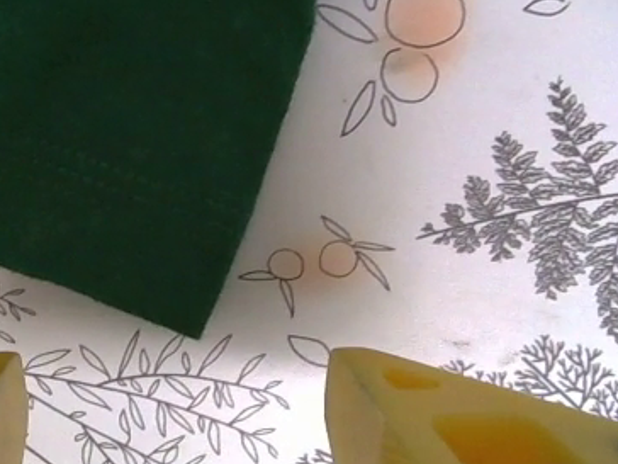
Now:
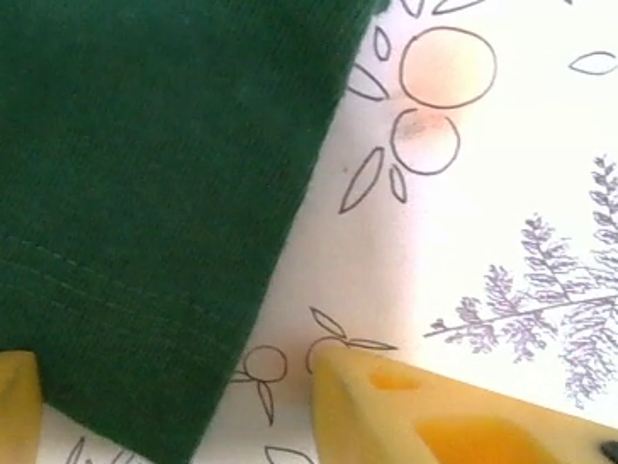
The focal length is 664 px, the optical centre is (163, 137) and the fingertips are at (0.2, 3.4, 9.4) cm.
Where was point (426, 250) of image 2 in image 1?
[414, 165]
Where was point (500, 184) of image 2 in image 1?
[472, 108]
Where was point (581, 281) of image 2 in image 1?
[546, 188]
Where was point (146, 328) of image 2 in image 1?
[165, 218]
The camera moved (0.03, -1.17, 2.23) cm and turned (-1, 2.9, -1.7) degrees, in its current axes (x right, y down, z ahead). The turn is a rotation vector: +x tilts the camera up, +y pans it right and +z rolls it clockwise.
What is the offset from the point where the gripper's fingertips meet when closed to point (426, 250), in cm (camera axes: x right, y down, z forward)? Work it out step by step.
In image 1: (414, 165)
Lens distortion: small
Without the rotation = (414, 165) rotated by (1, -2.9, 1.7) degrees = (375, 160)
Parallax in y = 160 - 250 = -90 px
Pixels from centre = 160 - 137 = 23 px
Depth = (focal length * move down - pixels from centre * move ahead) / parallax = (664 * (-1.17) - 23 * 2.23) / (-90) = (-776.88 - 51.29) / (-90) = -828.17 / (-90) = 9.2 cm
Right of the camera = (x - centre x) * depth / focal length = (426 - 163) * 9.2 / 664 = 3.6 cm
Down from the camera = (y - centre y) * depth / focal length = (250 - 137) * 9.2 / 664 = 1.6 cm
From the fingertips = (right, down, depth) - fingertips = (3.6, 1.6, 9.2) - (0.2, 3.4, 9.4) = (3.4, -1.8, -0.2) cm
Is that point where the fingertips would close? maybe
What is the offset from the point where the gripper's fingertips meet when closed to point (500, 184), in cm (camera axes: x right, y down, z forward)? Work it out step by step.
In image 1: (472, 108)
Lens distortion: small
Without the rotation = (472, 108) rotated by (1, -2.9, 1.7) degrees = (433, 106)
Parallax in y = 106 - 184 = -78 px
Pixels from centre = 106 - 137 = -31 px
Depth = (focal length * move down - pixels from centre * move ahead) / parallax = (664 * (-1.17) - (-31) * 2.23) / (-78) = (-776.88 - (-69.13)) / (-78) = -707.75 / (-78) = 9.1 cm
Right of the camera = (x - centre x) * depth / focal length = (500 - 163) * 9.1 / 664 = 4.6 cm
Down from the camera = (y - centre y) * depth / focal length = (184 - 137) * 9.1 / 664 = 0.6 cm
From the fingertips = (right, down, depth) - fingertips = (4.6, 0.6, 9.1) - (0.2, 3.4, 9.4) = (4.4, -2.8, -0.3) cm
Is that point where the fingertips would close? no
